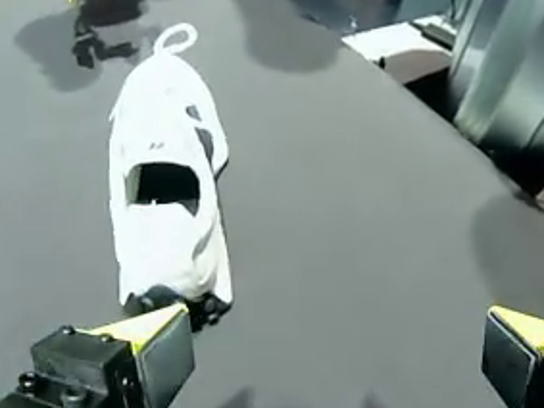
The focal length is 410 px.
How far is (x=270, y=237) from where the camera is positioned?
0.37m

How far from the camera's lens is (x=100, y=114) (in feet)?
1.46

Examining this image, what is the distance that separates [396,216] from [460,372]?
0.541 ft

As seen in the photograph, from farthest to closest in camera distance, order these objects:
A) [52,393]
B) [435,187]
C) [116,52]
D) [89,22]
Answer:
1. [89,22]
2. [116,52]
3. [435,187]
4. [52,393]

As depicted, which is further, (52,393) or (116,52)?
(116,52)

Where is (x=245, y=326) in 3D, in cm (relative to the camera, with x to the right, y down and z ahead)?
(-2.4, 9.7, 31.6)

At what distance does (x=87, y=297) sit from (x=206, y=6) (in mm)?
495

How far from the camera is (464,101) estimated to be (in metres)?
0.75

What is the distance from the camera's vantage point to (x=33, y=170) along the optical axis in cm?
38.9

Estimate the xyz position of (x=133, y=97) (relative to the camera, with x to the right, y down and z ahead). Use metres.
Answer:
(-0.123, -0.088, 0.332)

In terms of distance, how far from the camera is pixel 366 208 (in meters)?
0.39

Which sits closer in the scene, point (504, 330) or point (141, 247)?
point (504, 330)

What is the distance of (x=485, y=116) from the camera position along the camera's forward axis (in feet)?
2.38

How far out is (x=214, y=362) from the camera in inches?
11.65

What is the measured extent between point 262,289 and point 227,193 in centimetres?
10.5

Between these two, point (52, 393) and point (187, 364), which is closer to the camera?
point (52, 393)

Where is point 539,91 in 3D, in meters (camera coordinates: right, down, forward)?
(0.495, -0.208, 0.622)

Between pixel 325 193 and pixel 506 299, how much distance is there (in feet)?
0.68

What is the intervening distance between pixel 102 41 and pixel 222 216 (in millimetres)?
360

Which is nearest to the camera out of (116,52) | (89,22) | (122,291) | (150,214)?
(150,214)

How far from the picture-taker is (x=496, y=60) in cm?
63.5

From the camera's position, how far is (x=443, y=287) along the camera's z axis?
34.2 cm

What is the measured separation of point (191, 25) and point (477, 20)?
56.5cm
